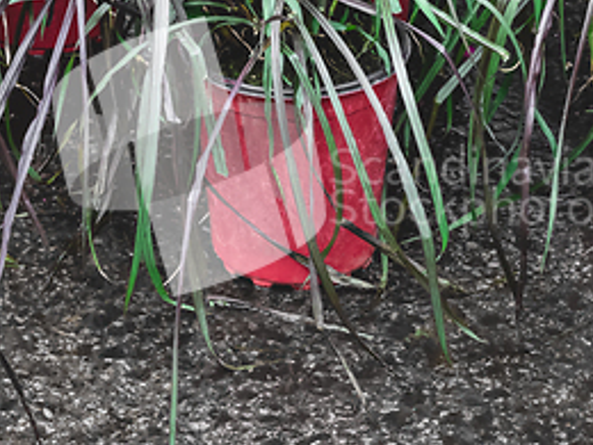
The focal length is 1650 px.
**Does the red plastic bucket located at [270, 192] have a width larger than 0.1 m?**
yes

